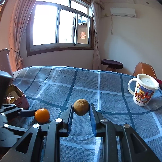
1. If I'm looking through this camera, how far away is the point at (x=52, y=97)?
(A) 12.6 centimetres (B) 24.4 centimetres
B
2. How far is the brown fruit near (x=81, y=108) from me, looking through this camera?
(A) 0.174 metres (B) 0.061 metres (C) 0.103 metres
C
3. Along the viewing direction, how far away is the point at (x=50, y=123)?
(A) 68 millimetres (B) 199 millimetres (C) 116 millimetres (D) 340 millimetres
A
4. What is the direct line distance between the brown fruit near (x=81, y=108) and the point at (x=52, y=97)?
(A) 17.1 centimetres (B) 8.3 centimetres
A
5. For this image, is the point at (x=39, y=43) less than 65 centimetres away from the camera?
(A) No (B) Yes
A
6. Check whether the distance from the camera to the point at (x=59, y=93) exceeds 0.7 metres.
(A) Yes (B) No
B
